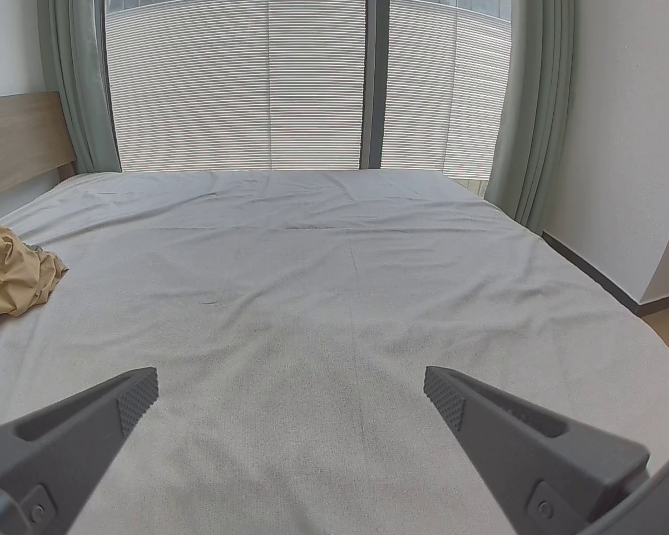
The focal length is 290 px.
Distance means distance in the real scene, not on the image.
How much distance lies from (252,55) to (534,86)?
1440 mm

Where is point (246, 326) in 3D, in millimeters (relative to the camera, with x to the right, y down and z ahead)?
(-139, 97, 448)

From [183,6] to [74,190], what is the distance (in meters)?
1.055

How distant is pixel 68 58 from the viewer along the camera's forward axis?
78.0cm

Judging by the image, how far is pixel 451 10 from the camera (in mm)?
1062

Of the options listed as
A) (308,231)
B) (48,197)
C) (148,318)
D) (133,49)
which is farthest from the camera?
(133,49)

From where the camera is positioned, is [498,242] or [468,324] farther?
[498,242]

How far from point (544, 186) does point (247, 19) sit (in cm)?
178.8

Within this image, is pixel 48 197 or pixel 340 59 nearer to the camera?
pixel 48 197

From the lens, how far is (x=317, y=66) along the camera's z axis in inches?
47.90

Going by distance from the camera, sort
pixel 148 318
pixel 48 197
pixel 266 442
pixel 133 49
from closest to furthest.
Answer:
pixel 266 442 → pixel 148 318 → pixel 48 197 → pixel 133 49

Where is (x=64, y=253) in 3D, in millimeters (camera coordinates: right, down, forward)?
(-691, -12, 548)

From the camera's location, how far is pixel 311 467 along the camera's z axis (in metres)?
0.281

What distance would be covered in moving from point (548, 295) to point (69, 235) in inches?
48.45

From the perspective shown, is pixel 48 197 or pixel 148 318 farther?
pixel 48 197

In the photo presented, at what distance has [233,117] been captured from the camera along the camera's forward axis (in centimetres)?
127.1

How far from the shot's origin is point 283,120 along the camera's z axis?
132.7cm

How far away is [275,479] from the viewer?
10.44 inches

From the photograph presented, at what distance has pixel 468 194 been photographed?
1109mm

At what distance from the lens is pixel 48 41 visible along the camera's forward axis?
2.319 feet

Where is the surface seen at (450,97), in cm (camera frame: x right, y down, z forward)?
(62.3, -84.3, 129.3)

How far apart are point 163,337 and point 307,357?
0.231 metres

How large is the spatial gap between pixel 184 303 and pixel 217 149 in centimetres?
114.5
